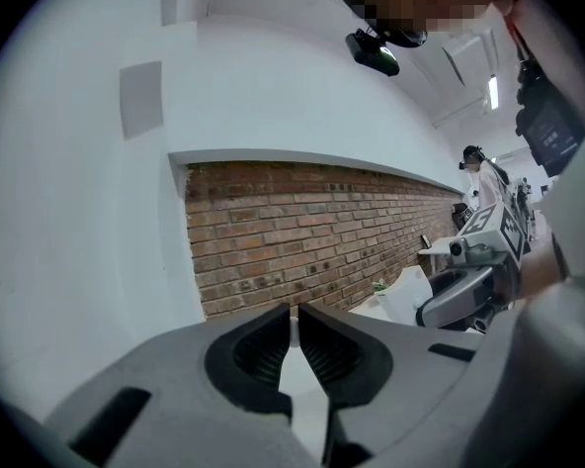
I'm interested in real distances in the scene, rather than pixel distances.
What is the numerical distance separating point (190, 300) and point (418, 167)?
1.791 meters

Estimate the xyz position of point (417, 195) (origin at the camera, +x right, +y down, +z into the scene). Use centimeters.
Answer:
(127.7, -38.9, 124.2)

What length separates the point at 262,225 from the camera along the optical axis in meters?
0.631

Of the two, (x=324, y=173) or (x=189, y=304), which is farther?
(x=324, y=173)

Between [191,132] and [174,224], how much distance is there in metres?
0.325

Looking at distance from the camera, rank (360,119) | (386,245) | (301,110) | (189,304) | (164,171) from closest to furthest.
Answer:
(164,171) → (189,304) → (301,110) → (360,119) → (386,245)

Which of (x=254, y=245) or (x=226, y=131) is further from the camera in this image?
(x=254, y=245)

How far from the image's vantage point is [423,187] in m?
1.345

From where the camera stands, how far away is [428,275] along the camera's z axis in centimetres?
118.3

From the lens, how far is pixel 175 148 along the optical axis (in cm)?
38.3

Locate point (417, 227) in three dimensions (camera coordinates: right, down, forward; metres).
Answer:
(1.165, -0.060, 1.159)

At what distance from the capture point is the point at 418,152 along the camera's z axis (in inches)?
42.92

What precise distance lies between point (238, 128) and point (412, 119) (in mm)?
2058

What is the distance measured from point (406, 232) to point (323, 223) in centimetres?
84.3

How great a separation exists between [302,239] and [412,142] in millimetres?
1455

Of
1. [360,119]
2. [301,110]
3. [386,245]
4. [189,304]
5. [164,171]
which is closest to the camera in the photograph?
[164,171]

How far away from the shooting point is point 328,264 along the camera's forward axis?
0.735m

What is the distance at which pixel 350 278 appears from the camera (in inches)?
30.77

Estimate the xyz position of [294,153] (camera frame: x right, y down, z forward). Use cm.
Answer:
(1.0, -33.6, 58.1)

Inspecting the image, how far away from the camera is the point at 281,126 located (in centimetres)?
53.5

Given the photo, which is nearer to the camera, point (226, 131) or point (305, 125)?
point (226, 131)

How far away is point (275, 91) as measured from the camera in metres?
0.536

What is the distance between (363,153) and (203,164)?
80.2 centimetres
